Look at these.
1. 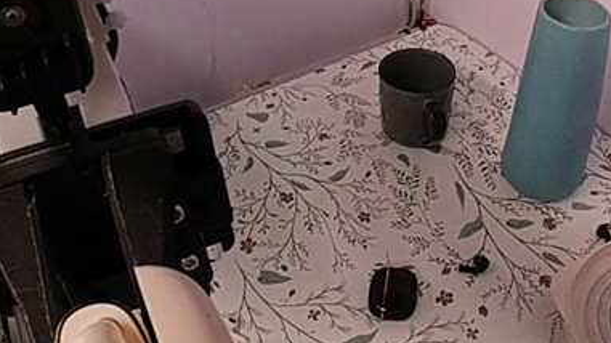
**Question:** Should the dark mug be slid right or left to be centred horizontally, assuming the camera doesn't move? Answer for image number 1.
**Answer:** Left.

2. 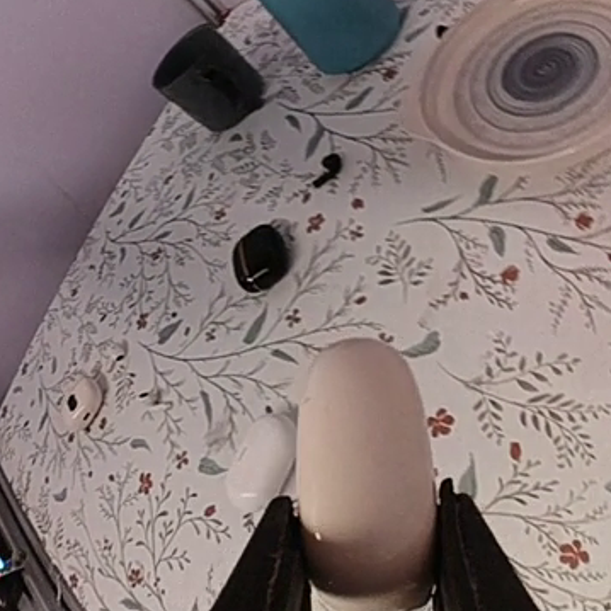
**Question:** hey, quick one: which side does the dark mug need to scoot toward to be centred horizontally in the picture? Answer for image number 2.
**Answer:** Right.

